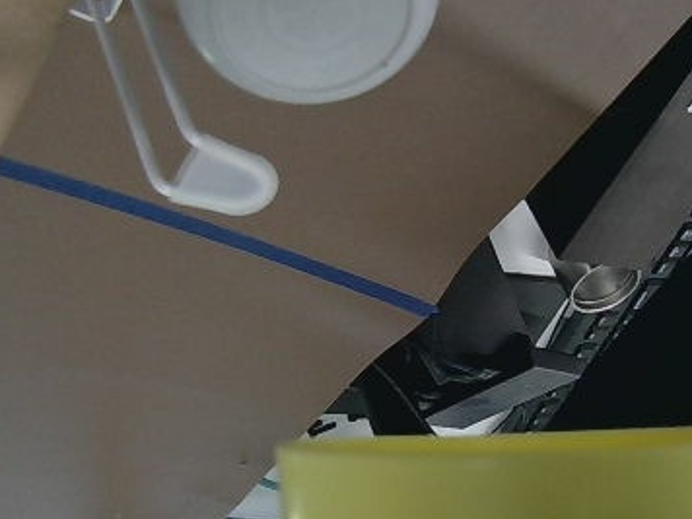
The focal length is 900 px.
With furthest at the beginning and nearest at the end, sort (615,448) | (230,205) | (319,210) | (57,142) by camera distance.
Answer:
(319,210) → (57,142) → (230,205) → (615,448)

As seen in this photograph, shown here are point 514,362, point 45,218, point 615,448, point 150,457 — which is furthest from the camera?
point 514,362

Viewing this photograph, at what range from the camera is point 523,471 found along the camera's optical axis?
0.323 ft

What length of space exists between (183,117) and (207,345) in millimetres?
307

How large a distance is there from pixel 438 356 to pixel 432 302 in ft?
0.494

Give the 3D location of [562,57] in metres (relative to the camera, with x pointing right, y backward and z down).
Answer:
(0.104, -0.431, -0.097)

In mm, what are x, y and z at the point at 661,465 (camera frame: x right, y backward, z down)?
(37, -101, 24)

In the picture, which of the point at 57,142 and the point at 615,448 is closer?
the point at 615,448

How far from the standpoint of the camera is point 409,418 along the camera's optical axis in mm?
638

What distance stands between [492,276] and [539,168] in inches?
6.39

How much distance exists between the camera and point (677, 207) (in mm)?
591

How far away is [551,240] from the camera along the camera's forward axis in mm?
604

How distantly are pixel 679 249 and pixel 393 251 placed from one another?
0.313m

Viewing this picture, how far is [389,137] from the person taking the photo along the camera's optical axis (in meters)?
0.442

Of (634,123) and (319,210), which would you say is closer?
(319,210)

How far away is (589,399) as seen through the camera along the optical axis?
0.586 metres

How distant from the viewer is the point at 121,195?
430mm

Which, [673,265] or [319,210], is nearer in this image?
[319,210]

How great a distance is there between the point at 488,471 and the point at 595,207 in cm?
49.8

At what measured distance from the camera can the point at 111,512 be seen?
0.616 meters

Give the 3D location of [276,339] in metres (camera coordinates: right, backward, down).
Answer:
(-0.040, -0.528, 0.047)

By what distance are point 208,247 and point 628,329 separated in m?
0.269

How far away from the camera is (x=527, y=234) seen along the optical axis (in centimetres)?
66.9
